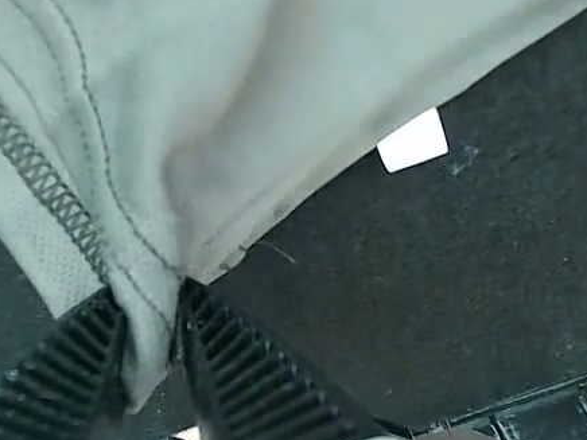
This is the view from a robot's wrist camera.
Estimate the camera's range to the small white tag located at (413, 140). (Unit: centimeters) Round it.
Roughly 15 cm.
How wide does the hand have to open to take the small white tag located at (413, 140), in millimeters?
Maybe 16 mm.
